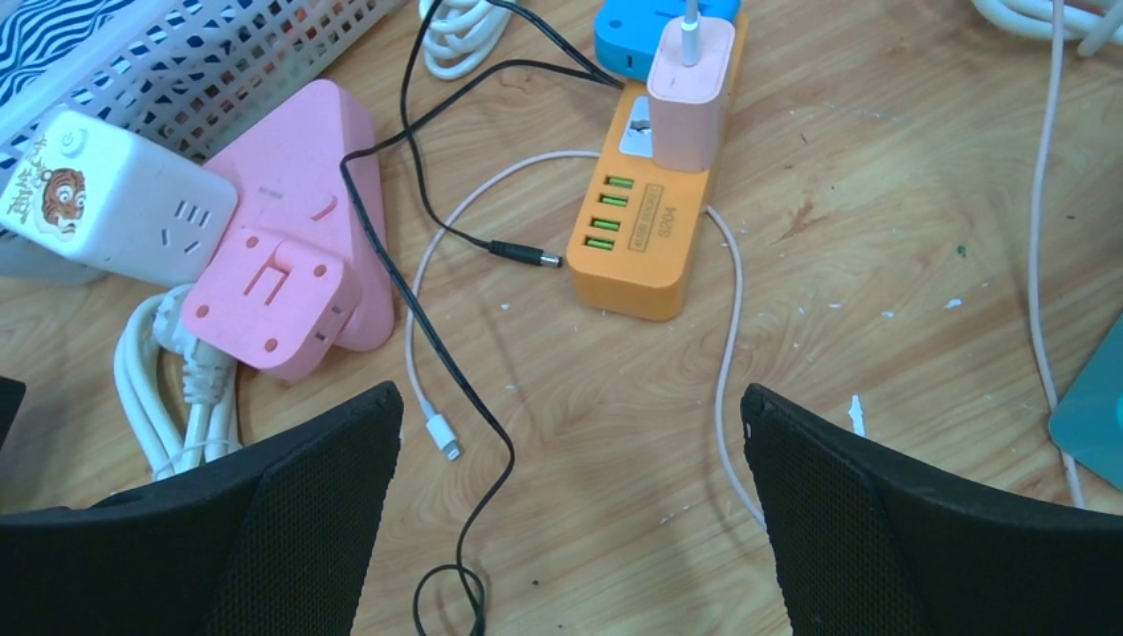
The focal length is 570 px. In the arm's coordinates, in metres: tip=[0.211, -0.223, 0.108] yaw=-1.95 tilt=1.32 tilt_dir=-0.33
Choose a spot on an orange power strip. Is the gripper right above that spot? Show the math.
Orange power strip: pixel (629, 251)
Where the gripper would land: (613, 469)
Error right in the image ~ 0.013 m
Error up in the image ~ 0.079 m
Image right, in the arm's axes = (cos(yaw), sin(yaw)) = (cos(-1.95), sin(-1.95)) = (-0.370, -0.929)
Image up, in the arm's axes = (-sin(yaw), cos(yaw)) = (0.929, -0.370)
Move = error right * image right + error up * image up = 0.013 * (-0.370, -0.929) + 0.079 * (0.929, -0.370) = (0.069, -0.041) m
Target = tip + move = (0.211, -0.223) + (0.069, -0.041) = (0.280, -0.264) m
Distance to move = sqrt(0.069**2 + (-0.041)**2) = 0.080 m
Lined up (within 0.02 m)? 0.080 >= 0.02, so no
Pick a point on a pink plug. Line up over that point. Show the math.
Pink plug: pixel (687, 78)
Where the gripper would land: (613, 469)
Error right in the image ~ 0.039 m
Error up in the image ~ 0.124 m
Image right, in the arm's axes = (cos(yaw), sin(yaw)) = (cos(-1.95), sin(-1.95)) = (-0.370, -0.929)
Image up, in the arm's axes = (-sin(yaw), cos(yaw)) = (0.929, -0.370)
Move = error right * image right + error up * image up = 0.039 * (-0.370, -0.929) + 0.124 * (0.929, -0.370) = (0.101, -0.082) m
Target = tip + move = (0.211, -0.223) + (0.101, -0.082) = (0.312, -0.305) m
Distance to move = sqrt(0.101**2 + (-0.082)**2) = 0.130 m
Lined up already (within 0.02 m)? 0.130 >= 0.02, so no
